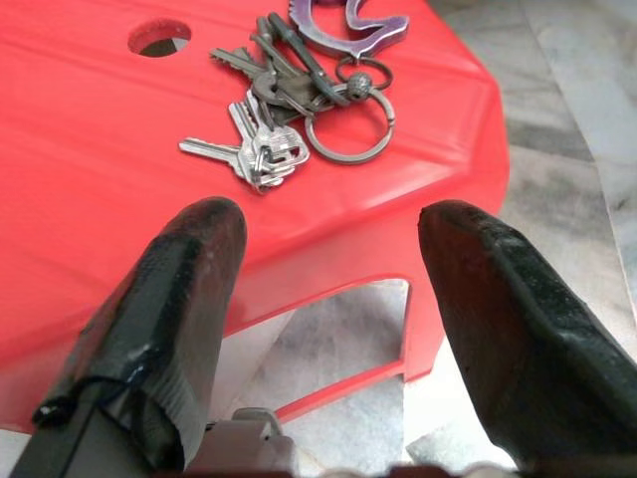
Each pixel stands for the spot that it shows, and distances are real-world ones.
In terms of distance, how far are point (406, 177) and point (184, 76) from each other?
11.4 centimetres

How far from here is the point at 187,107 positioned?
17.9cm

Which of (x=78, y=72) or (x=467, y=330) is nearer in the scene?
(x=467, y=330)

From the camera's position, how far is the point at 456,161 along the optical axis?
0.164 meters

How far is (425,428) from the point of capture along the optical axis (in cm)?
50.7

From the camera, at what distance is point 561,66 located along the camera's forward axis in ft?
2.658

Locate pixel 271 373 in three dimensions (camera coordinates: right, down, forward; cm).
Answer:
(-6.3, 19.6, 54.9)

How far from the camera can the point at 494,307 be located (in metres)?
0.066

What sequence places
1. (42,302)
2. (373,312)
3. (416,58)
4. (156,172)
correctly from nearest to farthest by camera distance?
(42,302)
(156,172)
(416,58)
(373,312)

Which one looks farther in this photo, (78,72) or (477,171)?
(78,72)

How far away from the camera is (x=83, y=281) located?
0.140 m

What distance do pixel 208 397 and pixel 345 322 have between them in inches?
20.35

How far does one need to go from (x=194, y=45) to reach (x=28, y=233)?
11.6cm

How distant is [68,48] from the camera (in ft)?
0.660

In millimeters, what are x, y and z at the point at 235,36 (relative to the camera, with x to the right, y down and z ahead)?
(-41, -97, 200)

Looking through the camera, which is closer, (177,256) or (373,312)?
(177,256)

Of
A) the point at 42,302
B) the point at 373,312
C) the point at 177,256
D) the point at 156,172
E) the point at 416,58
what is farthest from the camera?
the point at 373,312

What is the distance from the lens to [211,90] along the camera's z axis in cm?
18.3

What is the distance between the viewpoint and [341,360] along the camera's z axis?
0.549 m

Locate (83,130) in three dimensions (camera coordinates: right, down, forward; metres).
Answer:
(-0.101, -0.043, 0.173)

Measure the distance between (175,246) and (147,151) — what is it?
114 millimetres

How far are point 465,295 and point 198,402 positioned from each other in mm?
51

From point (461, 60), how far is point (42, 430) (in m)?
0.200
